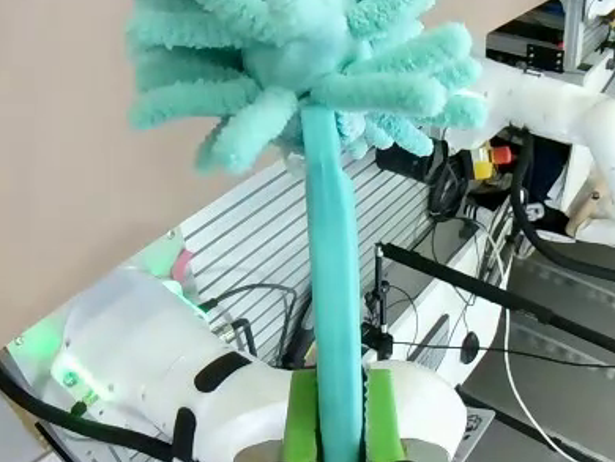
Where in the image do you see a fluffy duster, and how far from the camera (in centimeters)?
(297,7), 10.4 centimeters

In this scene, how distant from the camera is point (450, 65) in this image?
12.5cm

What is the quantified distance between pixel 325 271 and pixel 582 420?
325.7 cm

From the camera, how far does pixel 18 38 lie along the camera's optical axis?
30.5 centimetres

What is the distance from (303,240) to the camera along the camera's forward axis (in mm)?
884

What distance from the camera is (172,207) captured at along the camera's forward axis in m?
0.459

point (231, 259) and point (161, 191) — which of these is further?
point (231, 259)

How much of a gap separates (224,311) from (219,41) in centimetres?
69.5

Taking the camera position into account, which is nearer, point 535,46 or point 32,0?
point 32,0

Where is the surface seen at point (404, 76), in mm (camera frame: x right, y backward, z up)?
(19, -109, 31)

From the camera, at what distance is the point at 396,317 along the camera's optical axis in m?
1.069

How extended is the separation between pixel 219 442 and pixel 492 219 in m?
0.993

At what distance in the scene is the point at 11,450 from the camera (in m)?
0.929

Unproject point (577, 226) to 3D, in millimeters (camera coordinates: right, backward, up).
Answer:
(1307, -2555, 31)

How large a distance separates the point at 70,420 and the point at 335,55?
53.8 centimetres

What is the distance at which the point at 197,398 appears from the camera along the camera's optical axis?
1.578 ft

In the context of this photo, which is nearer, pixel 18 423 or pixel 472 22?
pixel 472 22

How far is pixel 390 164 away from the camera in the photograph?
96.6 cm
